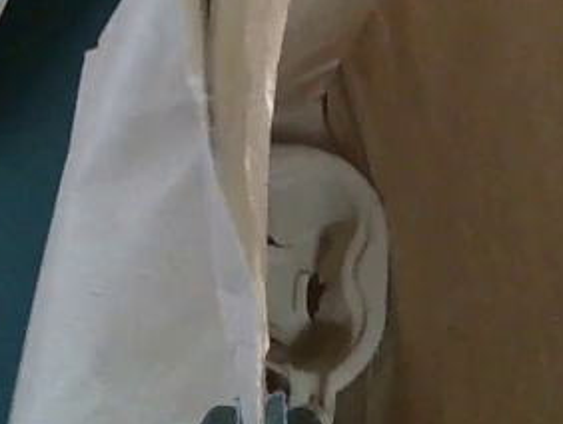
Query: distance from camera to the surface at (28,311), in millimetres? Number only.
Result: 399
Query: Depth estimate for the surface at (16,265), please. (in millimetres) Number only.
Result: 405
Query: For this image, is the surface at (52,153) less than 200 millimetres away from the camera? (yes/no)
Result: No
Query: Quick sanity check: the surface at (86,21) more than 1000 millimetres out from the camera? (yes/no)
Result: No
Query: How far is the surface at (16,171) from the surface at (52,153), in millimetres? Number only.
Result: 23
